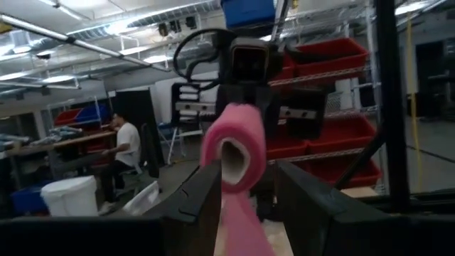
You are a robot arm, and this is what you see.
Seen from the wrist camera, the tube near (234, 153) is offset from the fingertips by 7 mm left.
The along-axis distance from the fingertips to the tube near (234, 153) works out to 23 mm.
